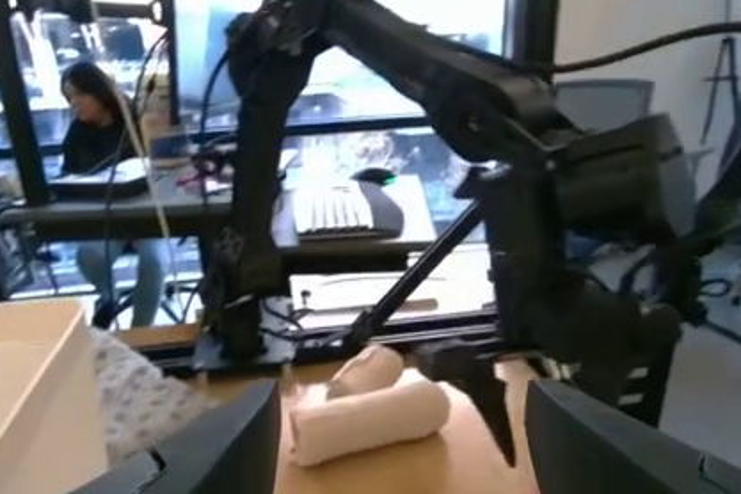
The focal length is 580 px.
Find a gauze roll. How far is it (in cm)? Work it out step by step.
Position in the image: (350, 425)
Opposite edges: (294, 438), (449, 405)
Size in the image = sqrt((449 - 294)^2 + (438 - 405)^2) = 158 px
True size: about 16.0 cm
Depth = focal length * true size / size in the image = 580 * 16.0 / 158 = 58.7 cm
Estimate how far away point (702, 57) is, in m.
2.65
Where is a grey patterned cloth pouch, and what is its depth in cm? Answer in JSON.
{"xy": [148, 402], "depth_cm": 58.9}
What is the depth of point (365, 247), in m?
1.00
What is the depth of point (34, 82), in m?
1.01
